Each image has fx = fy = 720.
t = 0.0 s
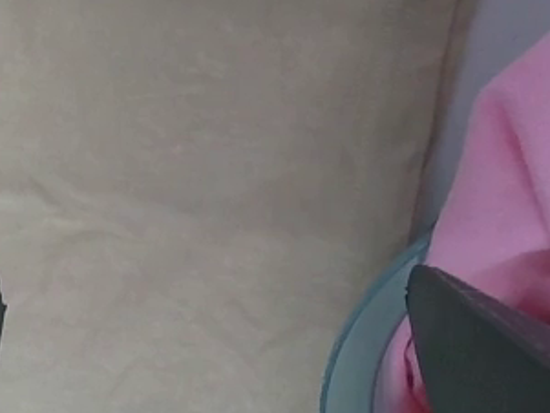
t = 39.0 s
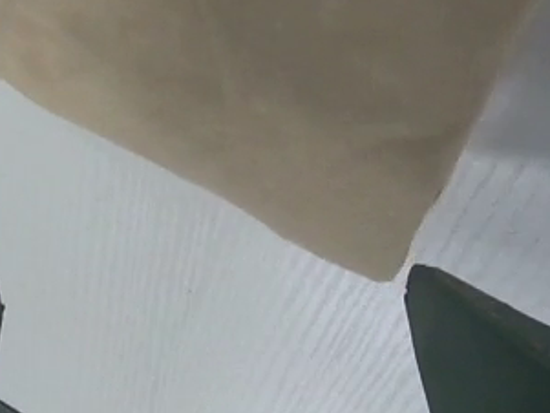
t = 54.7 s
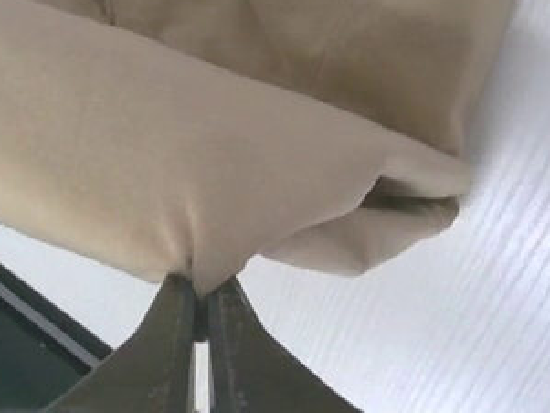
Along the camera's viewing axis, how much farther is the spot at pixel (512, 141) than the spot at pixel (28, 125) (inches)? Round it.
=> About 4 in.
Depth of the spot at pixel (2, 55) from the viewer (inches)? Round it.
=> About 7 in.
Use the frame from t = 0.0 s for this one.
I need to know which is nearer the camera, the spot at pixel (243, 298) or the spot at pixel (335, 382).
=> The spot at pixel (335, 382).
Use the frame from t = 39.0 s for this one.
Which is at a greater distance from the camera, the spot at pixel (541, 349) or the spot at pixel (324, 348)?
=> The spot at pixel (324, 348).
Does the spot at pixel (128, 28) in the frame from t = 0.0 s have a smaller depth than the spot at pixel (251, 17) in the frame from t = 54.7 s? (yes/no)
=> Yes.
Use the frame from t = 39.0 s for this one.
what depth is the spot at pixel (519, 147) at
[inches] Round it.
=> About 7 in.
